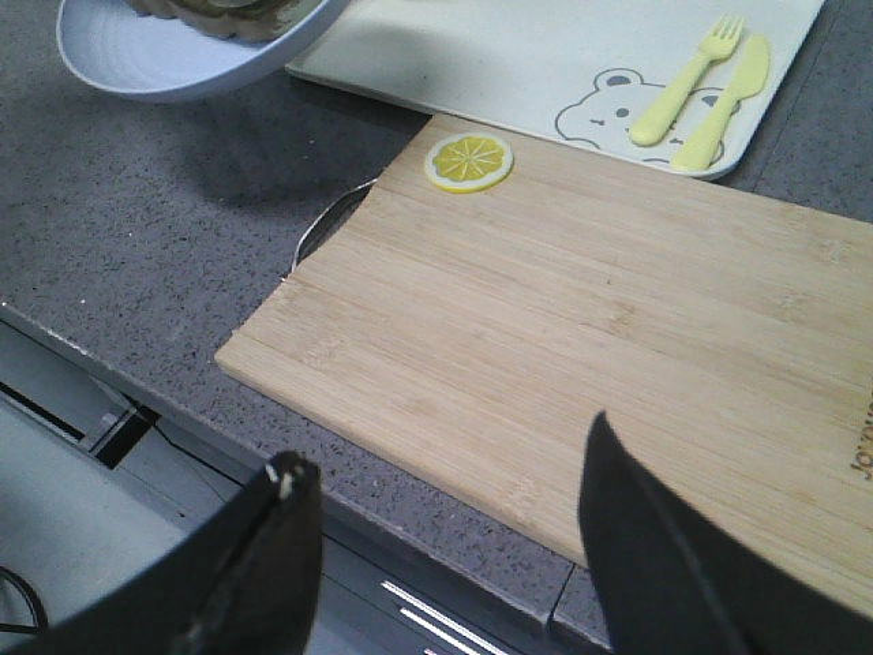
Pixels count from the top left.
1. For the next grasp on the lemon slice, shift left or shift right?
Right for the lemon slice.
2. Distance, please: fingertips to the wooden cutting board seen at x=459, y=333. Measure in cm. No need to be exact.
24 centimetres.
3. Compute the depth of the lemon slice in camera coordinates. Measure in cm. No need to be exact.
Roughly 44 centimetres.
